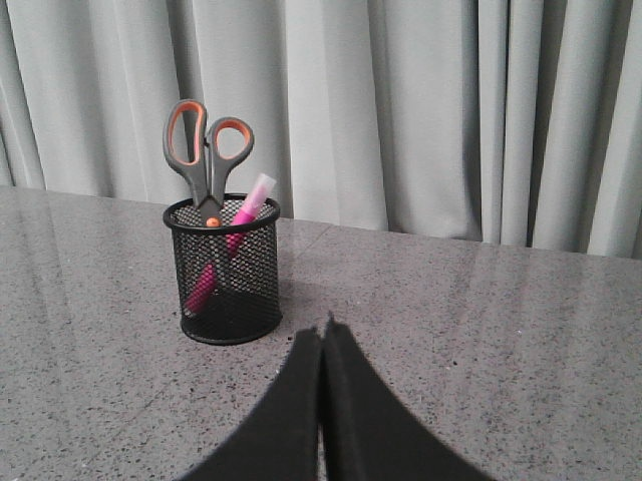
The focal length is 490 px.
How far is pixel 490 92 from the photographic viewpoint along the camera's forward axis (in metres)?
0.55

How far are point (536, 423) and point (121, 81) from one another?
2.227ft

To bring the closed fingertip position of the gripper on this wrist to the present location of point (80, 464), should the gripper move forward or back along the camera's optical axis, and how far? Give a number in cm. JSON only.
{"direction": "forward", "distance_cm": 15.0}

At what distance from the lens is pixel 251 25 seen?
613mm

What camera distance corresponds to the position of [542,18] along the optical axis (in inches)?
20.28

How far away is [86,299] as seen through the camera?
44.7 centimetres

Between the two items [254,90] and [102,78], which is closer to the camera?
[254,90]

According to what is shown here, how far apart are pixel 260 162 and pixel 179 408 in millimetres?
413

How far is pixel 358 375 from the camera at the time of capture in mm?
88

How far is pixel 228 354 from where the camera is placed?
0.36 meters

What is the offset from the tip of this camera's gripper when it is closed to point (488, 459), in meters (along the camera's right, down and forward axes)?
(0.088, 0.093, 0.153)

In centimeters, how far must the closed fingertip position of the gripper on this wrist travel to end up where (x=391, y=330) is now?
28.7

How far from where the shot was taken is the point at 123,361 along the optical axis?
35.6 centimetres

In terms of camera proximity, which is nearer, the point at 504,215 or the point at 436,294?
the point at 436,294

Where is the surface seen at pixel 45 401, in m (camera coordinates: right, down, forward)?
(-0.178, 0.109, 0.316)

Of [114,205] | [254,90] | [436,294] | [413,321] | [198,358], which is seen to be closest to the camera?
[198,358]

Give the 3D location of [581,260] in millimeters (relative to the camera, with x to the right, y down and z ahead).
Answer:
(277, 32, 534)

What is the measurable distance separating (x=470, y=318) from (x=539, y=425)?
12.7 cm

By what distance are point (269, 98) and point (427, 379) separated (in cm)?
43.8

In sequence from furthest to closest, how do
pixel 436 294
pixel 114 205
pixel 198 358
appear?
pixel 114 205
pixel 436 294
pixel 198 358

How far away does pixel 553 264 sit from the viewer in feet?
1.71

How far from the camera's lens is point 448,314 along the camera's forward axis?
16.60 inches

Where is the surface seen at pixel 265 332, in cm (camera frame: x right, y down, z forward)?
(-4.7, 8.1, 39.0)

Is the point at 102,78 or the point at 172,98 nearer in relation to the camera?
the point at 172,98

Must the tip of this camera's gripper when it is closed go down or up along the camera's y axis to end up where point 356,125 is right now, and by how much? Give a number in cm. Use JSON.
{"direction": "up", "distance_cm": 15.8}

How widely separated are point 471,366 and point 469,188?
1.029ft

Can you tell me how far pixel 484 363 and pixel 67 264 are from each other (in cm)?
42.1
